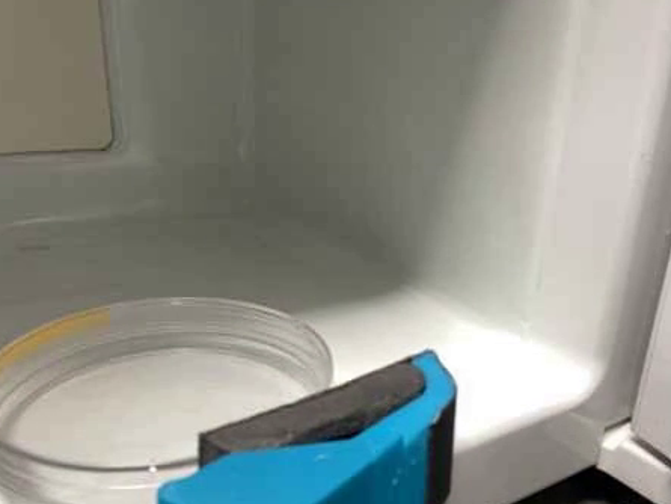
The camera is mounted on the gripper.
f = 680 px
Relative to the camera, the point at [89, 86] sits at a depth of 0.366 meters.
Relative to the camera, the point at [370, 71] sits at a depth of 0.305 meters.
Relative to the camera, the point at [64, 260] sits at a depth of 0.327 meters.
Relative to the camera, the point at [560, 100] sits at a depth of 0.214 meters.
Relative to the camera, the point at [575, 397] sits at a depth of 0.218 meters.
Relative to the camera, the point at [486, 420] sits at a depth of 0.203 meters.
